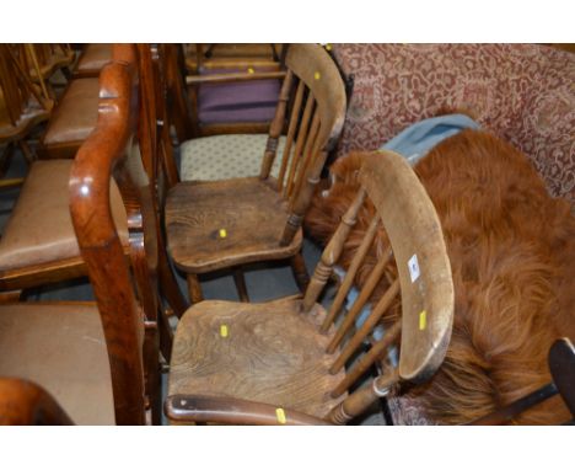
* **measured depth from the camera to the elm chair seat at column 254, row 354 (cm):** 118.6
